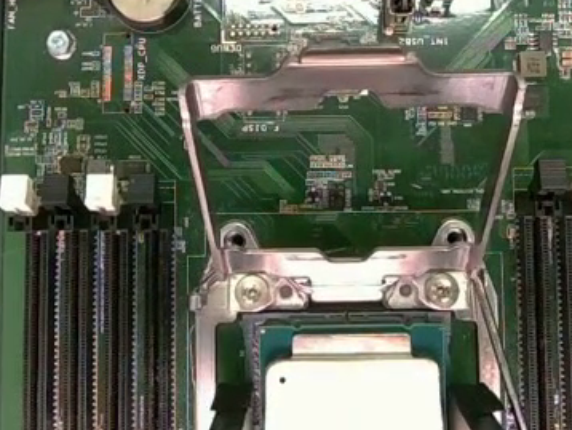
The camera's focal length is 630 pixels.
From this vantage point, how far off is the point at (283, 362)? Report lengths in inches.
6 in.
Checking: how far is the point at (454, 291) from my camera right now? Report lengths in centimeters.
16 cm.
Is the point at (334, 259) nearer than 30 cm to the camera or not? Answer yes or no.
Yes.
